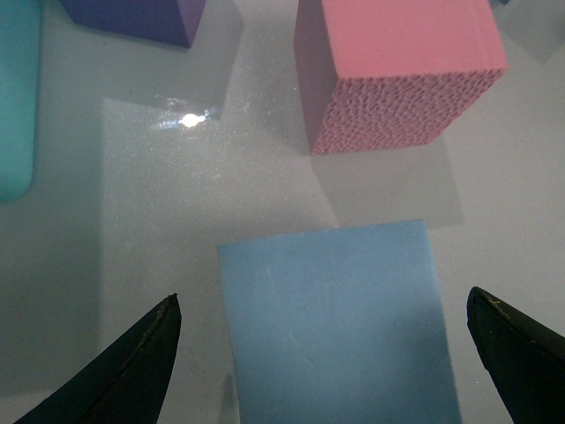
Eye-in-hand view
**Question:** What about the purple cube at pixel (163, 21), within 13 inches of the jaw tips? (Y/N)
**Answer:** Y

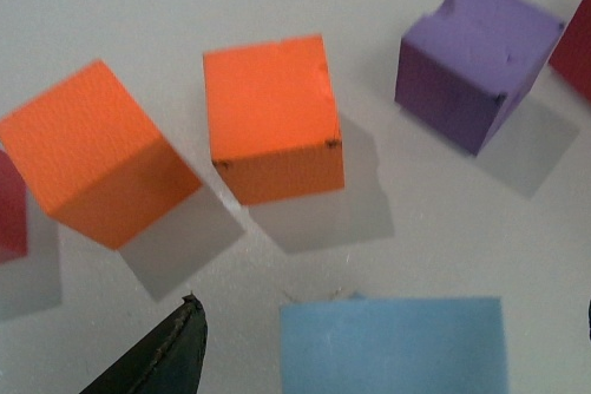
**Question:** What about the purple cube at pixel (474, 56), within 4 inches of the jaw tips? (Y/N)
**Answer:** N

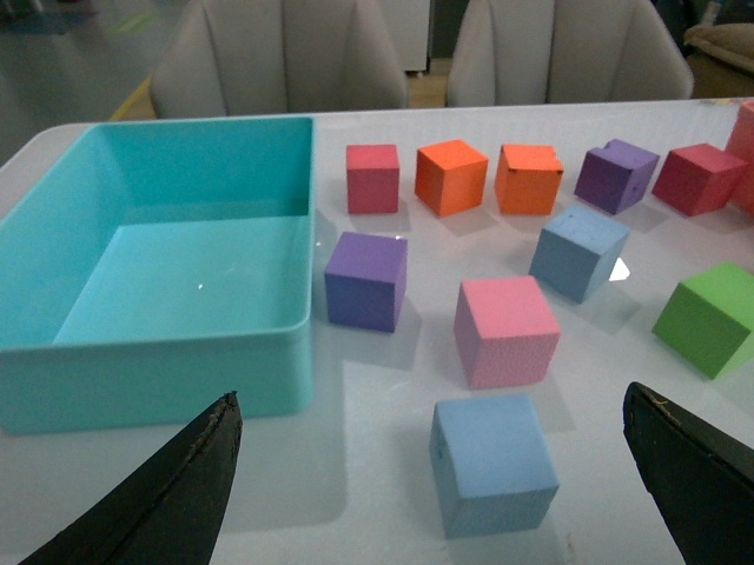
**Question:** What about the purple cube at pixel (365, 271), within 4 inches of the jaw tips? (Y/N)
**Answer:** N

